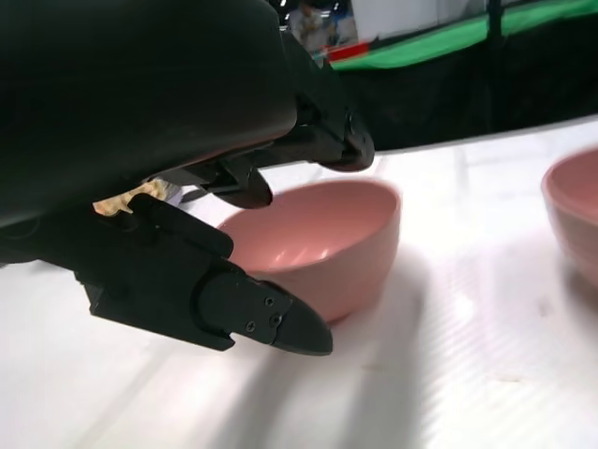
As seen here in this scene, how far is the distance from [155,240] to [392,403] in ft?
0.41

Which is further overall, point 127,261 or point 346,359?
point 346,359

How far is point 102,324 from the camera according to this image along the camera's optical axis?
298 millimetres

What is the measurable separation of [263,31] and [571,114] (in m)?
0.92

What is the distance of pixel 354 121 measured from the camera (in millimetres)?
126

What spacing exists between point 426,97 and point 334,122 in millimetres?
782

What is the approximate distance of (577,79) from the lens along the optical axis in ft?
2.44

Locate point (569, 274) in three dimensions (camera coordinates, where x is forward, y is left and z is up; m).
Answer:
(0.200, -0.145, -0.027)

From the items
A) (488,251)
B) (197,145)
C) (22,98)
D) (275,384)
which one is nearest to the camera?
(22,98)

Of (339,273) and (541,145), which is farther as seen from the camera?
(541,145)

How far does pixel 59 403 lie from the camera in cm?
22.1

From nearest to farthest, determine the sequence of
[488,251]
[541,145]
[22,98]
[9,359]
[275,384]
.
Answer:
[22,98] < [275,384] < [488,251] < [9,359] < [541,145]

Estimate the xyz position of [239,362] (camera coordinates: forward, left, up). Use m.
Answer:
(0.211, 0.037, -0.079)

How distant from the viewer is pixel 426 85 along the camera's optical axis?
2.639 feet

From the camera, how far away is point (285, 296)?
117 mm

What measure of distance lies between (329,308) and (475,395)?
0.241 ft

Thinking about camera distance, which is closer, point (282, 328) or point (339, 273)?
point (282, 328)

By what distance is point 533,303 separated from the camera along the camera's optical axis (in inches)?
7.44

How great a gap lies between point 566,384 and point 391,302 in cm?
9.3

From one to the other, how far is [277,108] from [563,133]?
1.429 ft

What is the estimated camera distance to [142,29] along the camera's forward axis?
0.06 metres

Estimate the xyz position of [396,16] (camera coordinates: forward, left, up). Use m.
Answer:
(1.931, -0.486, 1.094)

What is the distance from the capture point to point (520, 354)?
0.536ft
